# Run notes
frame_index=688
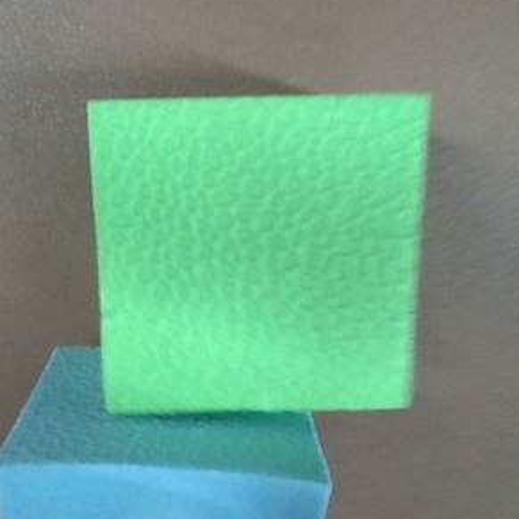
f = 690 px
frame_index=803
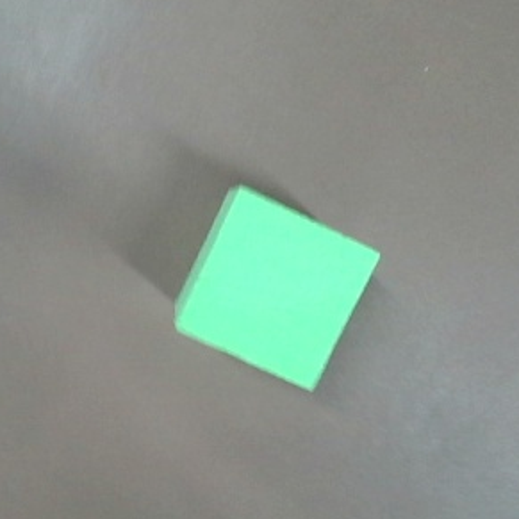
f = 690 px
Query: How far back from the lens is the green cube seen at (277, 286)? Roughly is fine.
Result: 27 cm
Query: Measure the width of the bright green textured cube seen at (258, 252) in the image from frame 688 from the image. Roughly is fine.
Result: 6 cm
